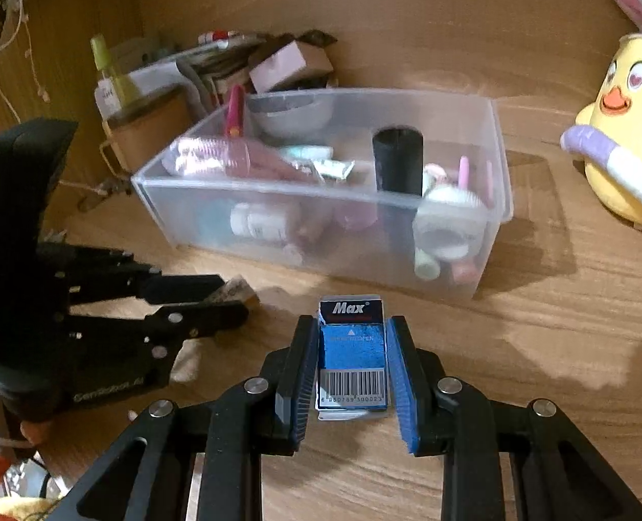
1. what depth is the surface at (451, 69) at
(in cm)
28.2
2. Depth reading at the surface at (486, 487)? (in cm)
4.3
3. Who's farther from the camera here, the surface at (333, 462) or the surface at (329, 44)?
surface at (329, 44)
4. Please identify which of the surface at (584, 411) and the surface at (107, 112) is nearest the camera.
surface at (584, 411)
